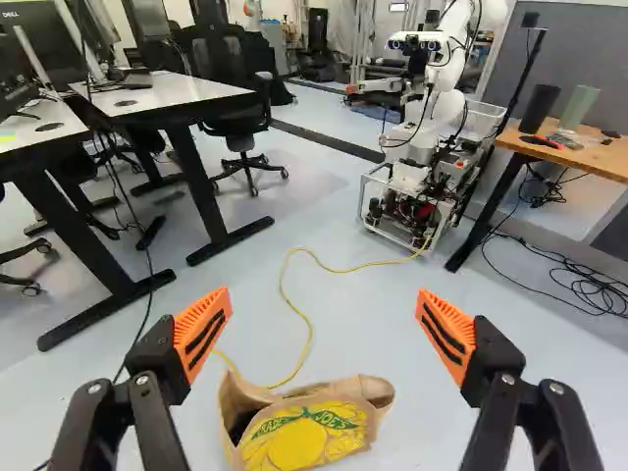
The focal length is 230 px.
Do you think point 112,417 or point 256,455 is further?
point 256,455

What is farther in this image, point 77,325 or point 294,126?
point 294,126

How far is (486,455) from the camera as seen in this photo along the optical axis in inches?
3.07

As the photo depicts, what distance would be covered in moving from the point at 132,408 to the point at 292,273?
1220mm

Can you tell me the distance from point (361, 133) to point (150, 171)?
235.7cm

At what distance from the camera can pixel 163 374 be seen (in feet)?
0.362

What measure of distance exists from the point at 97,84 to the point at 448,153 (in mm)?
1757

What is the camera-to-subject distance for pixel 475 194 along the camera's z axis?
4.889 ft

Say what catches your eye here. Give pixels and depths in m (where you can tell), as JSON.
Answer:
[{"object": "yellow cable", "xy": [310, 330]}, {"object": "brown paper bag", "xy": [305, 436], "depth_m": 0.665}]

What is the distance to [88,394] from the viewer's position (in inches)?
3.80

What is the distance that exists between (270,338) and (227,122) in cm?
152.2

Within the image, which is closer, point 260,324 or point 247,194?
point 260,324

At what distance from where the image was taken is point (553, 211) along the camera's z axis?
4.328 feet

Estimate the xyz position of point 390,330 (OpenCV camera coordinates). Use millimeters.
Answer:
(299, 379, 1059)

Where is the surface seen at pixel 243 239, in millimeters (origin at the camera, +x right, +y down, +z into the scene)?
(-516, -40, 1521)

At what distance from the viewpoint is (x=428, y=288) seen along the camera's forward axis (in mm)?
1220

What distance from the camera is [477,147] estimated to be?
1.262 metres

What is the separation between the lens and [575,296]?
1172mm
